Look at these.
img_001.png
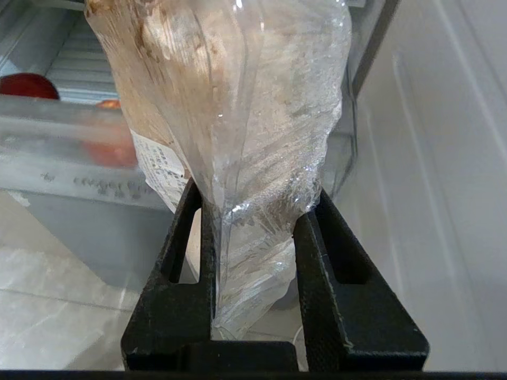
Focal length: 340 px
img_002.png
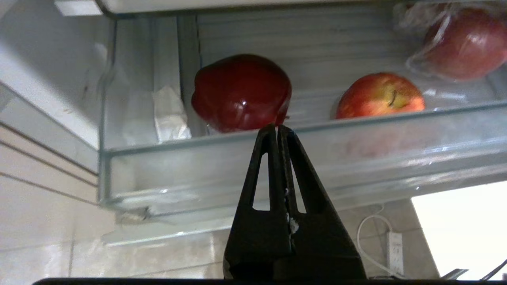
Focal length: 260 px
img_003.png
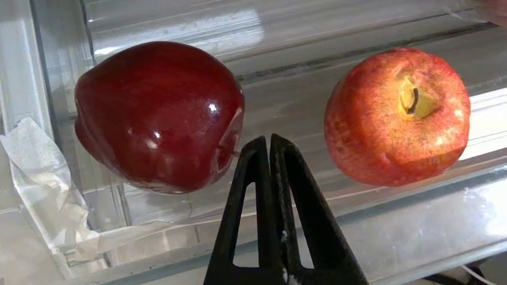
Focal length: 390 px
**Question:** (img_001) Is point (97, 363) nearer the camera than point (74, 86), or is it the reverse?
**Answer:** Point (74, 86)

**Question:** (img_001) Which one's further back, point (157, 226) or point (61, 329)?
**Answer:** Point (61, 329)

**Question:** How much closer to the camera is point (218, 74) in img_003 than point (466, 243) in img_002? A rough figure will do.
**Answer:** 89 centimetres

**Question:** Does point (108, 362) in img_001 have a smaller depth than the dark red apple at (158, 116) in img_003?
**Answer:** No

